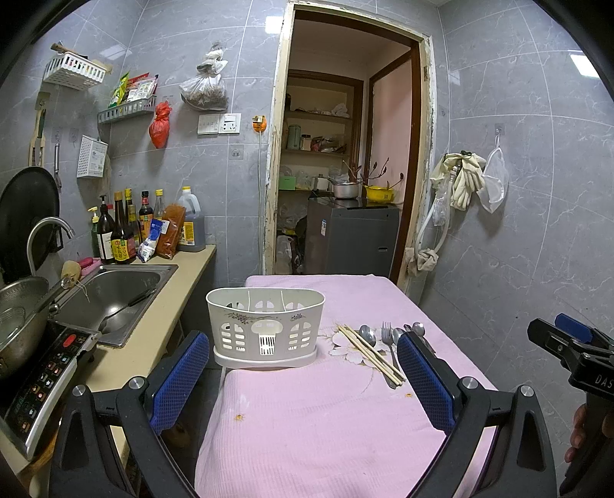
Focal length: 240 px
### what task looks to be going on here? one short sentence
Sorting the loose cutlery and chopsticks into the basket on the table.

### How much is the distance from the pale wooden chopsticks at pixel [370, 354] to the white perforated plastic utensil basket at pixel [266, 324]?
22.3 centimeters

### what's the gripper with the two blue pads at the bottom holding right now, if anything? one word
nothing

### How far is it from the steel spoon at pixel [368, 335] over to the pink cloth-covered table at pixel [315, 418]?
22.1 centimeters

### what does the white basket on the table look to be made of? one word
plastic

